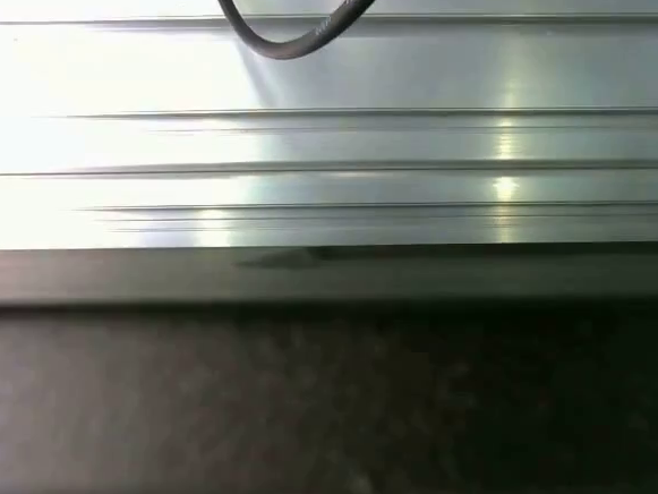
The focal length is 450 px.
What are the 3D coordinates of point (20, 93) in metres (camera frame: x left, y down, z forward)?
(0.138, -0.069, 0.202)

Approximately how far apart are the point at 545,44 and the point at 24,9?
22.4 centimetres

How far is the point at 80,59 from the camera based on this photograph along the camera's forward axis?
0.198 m

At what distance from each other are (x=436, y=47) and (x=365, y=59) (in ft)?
0.103

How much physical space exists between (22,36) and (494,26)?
0.204 meters

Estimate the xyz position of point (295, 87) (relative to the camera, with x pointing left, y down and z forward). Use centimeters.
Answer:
(1.5, -7.0, 19.9)

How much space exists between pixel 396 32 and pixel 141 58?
0.112 metres

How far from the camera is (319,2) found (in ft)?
0.617

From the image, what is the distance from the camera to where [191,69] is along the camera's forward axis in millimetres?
198

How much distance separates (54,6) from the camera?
19.1cm

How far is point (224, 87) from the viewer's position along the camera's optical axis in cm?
20.0

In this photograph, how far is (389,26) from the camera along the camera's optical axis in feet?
0.628

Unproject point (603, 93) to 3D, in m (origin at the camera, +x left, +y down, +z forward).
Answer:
(-0.125, -0.070, 0.202)

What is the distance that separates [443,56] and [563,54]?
0.053 meters

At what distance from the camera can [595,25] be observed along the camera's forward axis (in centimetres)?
19.1

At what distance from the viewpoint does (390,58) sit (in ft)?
0.641

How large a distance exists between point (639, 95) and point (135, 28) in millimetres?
227

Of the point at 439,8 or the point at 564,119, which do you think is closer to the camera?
the point at 439,8

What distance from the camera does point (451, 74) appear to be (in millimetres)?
197
